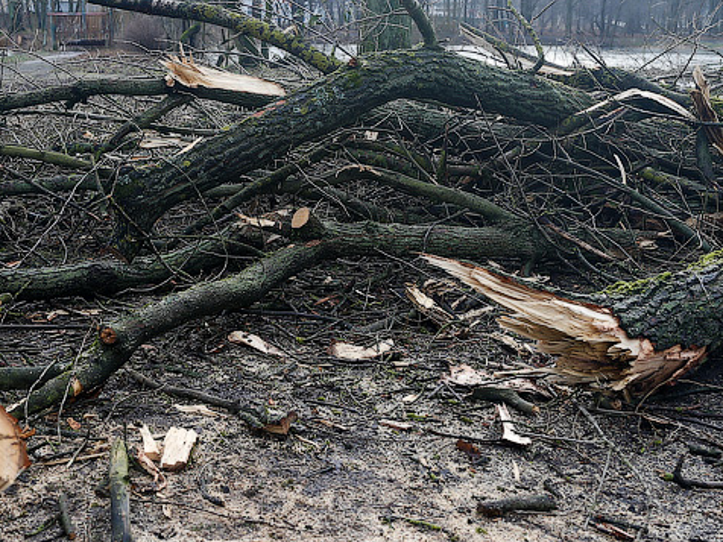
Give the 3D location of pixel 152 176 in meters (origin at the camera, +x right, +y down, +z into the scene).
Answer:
(-1.03, -0.46, 3.67)

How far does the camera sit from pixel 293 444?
275 centimetres

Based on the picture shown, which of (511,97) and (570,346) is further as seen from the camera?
(511,97)

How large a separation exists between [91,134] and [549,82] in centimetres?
318

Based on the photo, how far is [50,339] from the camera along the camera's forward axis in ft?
11.6

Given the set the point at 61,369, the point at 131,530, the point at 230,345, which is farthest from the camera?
the point at 230,345

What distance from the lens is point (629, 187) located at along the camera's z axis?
4749 millimetres

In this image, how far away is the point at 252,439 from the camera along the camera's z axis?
2760mm

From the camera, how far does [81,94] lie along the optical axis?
14.5 feet

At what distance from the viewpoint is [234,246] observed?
163 inches

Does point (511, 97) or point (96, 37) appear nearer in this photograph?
point (511, 97)

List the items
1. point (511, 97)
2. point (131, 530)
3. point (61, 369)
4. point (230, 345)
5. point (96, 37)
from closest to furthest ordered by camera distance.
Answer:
point (131, 530) → point (61, 369) → point (230, 345) → point (511, 97) → point (96, 37)

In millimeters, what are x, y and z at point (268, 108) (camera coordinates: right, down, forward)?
(-491, -842, 3953)

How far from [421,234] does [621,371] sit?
1.60 metres

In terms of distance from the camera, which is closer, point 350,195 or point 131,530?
point 131,530

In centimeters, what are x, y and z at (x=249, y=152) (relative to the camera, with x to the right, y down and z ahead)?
(-58, -60, 388)

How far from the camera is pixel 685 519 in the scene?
239cm

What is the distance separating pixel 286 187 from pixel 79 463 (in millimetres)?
2323

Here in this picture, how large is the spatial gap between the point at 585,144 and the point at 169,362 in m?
3.15

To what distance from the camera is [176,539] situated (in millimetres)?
2112

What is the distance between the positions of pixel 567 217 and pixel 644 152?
2.62ft

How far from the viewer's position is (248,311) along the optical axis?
4.00 m

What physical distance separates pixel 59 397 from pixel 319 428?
967 mm
